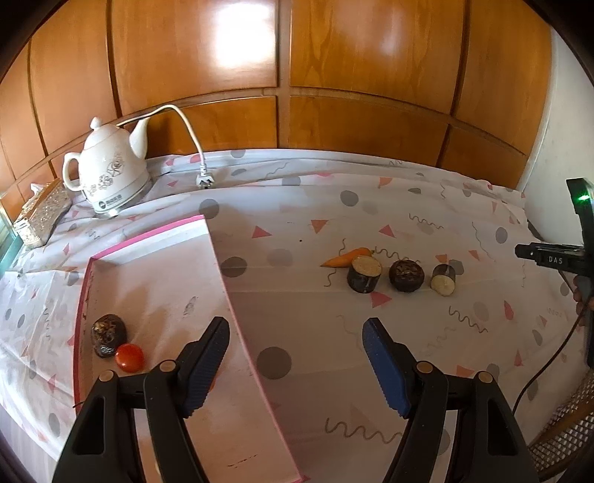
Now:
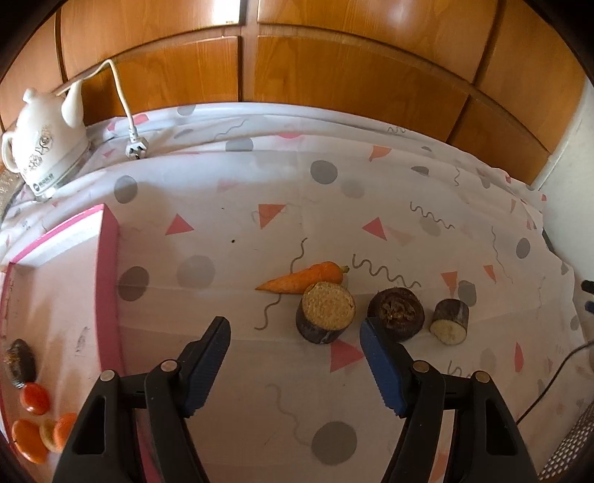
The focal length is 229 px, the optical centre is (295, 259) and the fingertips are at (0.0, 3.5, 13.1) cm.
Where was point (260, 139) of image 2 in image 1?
[305, 177]
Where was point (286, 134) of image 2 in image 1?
[321, 173]
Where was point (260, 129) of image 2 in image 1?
[298, 170]
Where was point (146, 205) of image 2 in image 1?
[229, 219]
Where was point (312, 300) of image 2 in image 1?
[357, 263]
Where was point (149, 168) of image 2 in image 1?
[226, 194]
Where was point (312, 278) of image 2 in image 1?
[354, 256]
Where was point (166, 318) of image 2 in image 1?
[265, 284]
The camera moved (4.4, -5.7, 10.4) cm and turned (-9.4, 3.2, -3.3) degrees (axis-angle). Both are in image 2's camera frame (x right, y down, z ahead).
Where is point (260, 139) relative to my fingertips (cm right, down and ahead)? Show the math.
Match in image 1: (305, 177)
Lens distortion: too large to triangulate
Depth ≈ 22.3 cm
Right of the camera ≈ -3.8 cm
Down from the camera ≈ -13.0 cm
From the fingertips = (right, down, depth) - fingertips = (-3.8, -13.0, 22.3) - (0.0, 3.5, 13.1) = (-3.8, -16.5, 9.2) cm
If I closed now, would that point be between the fingertips? no
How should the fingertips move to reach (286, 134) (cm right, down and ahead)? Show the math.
Match in image 1: (321, 173)
Lens distortion: too large to triangulate
Depth ≈ 22.9 cm
Right of the camera ≈ -1.0 cm
Down from the camera ≈ -14.0 cm
From the fingertips = (right, down, depth) - fingertips = (-1.0, -14.0, 22.9) - (0.0, 3.5, 13.1) = (-1.0, -17.5, 9.8) cm
If I closed now, would that point be between the fingertips? no
